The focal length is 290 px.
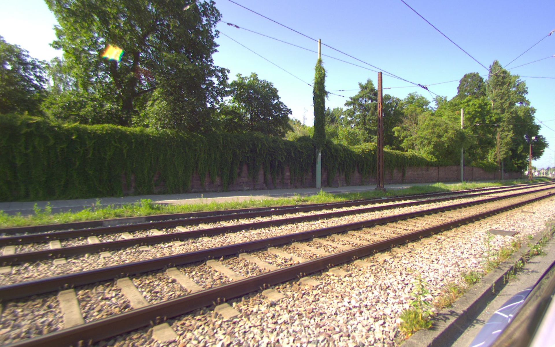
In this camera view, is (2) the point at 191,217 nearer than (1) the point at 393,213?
Yes

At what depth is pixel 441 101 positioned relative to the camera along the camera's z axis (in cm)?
6144

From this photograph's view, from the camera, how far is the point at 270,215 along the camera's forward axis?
942 centimetres

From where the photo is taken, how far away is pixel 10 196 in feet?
33.2

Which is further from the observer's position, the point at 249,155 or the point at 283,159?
the point at 283,159

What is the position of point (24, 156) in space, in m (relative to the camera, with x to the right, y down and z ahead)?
(-8.92, -0.46, 10.25)

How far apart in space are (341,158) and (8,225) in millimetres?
19827

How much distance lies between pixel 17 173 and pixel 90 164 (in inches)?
87.5

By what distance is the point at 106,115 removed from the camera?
15630 mm

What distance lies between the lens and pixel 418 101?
62539 millimetres

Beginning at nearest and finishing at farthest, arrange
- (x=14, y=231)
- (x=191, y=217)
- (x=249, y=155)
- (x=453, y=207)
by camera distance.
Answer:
(x=14, y=231) < (x=191, y=217) < (x=453, y=207) < (x=249, y=155)

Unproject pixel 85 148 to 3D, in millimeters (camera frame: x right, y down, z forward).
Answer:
(-7462, -826, 11386)

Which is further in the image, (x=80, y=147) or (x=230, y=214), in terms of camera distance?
(x=80, y=147)

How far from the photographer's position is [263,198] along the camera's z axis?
11630 mm

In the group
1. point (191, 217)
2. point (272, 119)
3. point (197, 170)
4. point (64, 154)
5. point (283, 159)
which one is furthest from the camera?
point (272, 119)

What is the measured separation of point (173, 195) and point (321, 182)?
35.6 ft

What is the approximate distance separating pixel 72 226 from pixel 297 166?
14.4m

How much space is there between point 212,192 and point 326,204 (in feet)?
20.4

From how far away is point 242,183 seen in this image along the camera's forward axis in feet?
55.1

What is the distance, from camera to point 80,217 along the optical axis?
7.17m

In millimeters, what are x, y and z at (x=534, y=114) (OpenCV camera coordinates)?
(71158, -14600, 78456)

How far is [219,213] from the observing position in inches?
364

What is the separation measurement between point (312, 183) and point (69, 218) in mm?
15734
